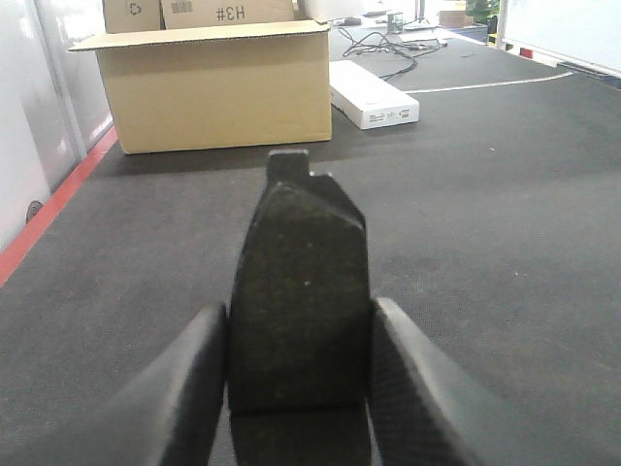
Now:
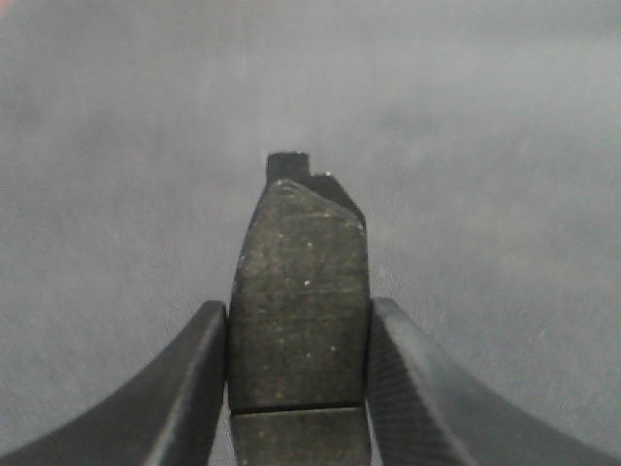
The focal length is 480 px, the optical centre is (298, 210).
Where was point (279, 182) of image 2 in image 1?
moved
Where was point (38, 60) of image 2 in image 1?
[99, 244]
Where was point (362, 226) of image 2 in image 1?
moved
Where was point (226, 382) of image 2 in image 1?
on the gripper
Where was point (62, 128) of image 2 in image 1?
[116, 293]
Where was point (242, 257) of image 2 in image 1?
moved
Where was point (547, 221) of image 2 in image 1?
[548, 338]
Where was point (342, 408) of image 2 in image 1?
moved
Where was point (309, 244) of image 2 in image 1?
moved
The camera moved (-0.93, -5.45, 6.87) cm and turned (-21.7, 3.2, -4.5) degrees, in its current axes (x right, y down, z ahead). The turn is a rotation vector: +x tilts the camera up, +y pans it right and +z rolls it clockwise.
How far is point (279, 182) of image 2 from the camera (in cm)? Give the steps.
Same point in image 1: it moved, so can't triangulate
Depth ≈ 14.0 cm
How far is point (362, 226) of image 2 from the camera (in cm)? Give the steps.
Same point in image 1: it moved, so can't triangulate
Depth ≈ 12.3 cm
